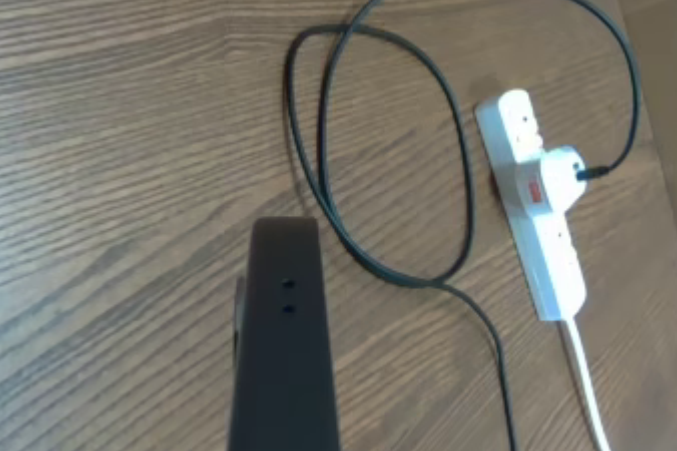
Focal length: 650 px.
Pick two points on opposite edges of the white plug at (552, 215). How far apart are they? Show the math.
Physical size: about 20.4 cm
Endpoints: (514, 91), (581, 306)
Size in pixels = sqrt((581 - 514)^2 + (306 - 91)^2) = 225 px
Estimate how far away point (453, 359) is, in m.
0.503
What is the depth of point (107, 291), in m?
0.319
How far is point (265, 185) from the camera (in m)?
0.394
